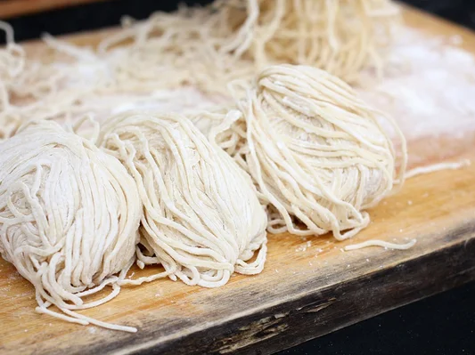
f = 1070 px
> How wide should I open the fingers to get around the coiled noodle bundle located at (313, 151), in cm? Round it. Say it as you would aloud.
nine centimetres
> What's the depth of the coiled noodle bundle located at (313, 151) in this frame, in cm? Round it. Say it as you would aloud.
sixty-seven centimetres
